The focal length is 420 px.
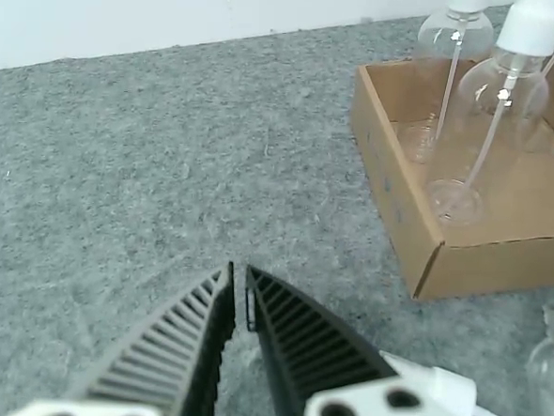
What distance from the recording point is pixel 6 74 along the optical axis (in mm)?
393

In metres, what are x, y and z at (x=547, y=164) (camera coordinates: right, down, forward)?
(0.185, -0.029, 0.289)

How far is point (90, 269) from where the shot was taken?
247mm

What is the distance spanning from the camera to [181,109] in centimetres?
35.0

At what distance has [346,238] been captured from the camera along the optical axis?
10.05 inches

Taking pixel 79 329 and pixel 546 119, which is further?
pixel 546 119

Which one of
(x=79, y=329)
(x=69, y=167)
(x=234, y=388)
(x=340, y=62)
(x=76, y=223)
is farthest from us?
(x=340, y=62)

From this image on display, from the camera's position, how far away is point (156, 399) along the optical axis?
79 mm

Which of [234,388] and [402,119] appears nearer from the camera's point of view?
[234,388]

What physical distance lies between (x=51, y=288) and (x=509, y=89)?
257mm

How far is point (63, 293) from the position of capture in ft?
0.78

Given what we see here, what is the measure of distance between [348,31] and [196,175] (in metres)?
0.24

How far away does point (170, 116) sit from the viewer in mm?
343

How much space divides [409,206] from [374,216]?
0.175 ft

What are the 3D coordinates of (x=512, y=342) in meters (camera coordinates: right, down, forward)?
(0.116, 0.066, 0.210)

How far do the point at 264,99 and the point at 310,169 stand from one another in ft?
0.31

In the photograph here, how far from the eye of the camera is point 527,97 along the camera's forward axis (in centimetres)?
19.2

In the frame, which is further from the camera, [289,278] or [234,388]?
[289,278]

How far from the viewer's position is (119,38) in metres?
0.41

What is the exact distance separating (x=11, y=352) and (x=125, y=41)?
0.30 metres

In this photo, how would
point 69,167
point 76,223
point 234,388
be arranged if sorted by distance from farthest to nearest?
point 69,167, point 76,223, point 234,388

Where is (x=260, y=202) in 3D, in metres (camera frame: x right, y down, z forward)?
(-0.011, -0.004, 0.277)

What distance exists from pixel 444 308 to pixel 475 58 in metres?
0.14
